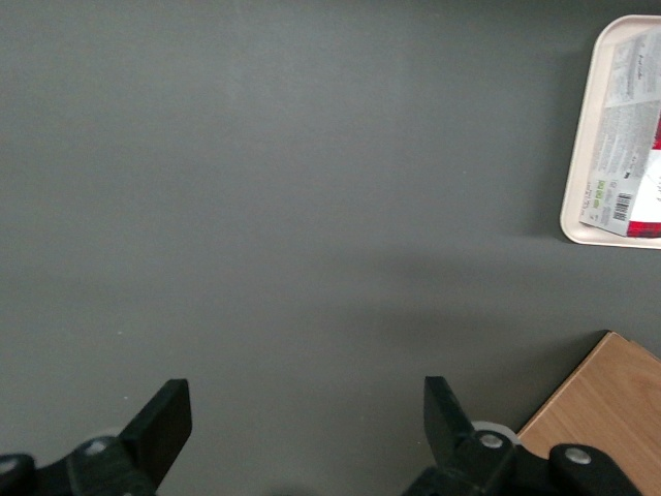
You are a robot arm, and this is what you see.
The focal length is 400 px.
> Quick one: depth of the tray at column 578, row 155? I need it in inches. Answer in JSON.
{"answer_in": 19.4}
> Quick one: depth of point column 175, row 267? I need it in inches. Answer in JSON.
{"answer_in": 22.5}
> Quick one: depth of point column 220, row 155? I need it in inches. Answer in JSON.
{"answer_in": 20.7}
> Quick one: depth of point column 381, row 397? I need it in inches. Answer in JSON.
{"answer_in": 23.7}
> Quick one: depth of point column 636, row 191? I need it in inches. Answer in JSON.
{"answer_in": 16.4}
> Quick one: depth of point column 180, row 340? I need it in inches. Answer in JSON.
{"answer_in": 23.7}
